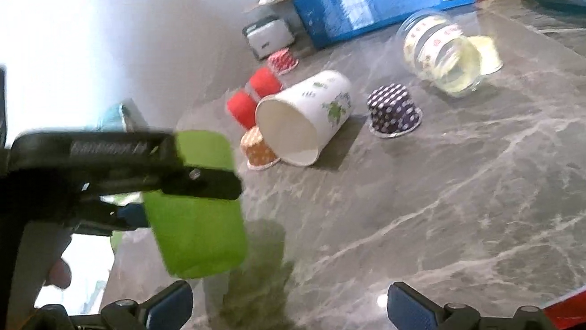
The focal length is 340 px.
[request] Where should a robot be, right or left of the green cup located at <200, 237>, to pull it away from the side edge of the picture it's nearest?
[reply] Right.
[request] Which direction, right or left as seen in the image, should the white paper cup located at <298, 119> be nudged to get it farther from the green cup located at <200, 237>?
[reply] Right.
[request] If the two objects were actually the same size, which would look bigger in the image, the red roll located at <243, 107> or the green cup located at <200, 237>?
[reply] The green cup.
